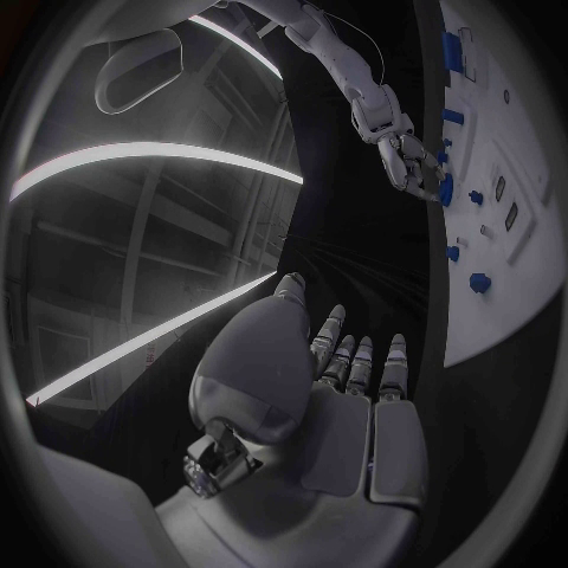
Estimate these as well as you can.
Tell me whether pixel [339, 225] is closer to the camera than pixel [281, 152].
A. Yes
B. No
A. Yes
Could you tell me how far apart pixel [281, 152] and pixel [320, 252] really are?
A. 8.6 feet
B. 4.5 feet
A. 8.6 feet
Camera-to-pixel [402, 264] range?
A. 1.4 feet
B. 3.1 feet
B. 3.1 feet
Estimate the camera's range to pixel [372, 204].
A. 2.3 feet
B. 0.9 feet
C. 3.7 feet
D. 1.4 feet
C. 3.7 feet
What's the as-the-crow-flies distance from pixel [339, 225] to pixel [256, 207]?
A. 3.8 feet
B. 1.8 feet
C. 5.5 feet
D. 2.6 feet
C. 5.5 feet
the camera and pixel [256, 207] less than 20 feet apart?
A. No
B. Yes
B. Yes
